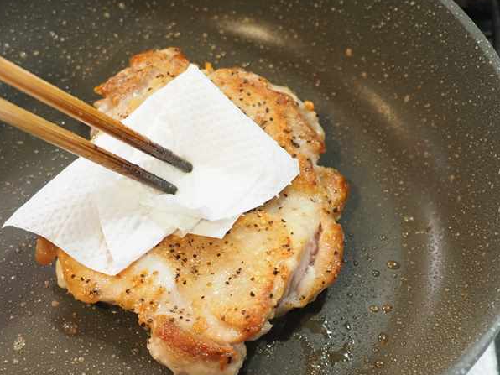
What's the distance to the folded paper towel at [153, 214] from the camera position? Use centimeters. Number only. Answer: 47.9
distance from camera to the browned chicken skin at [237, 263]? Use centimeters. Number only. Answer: 47.1
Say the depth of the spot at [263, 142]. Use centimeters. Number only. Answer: 48.2
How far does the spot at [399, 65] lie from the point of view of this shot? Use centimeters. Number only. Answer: 52.1
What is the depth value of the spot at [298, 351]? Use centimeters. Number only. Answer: 47.8
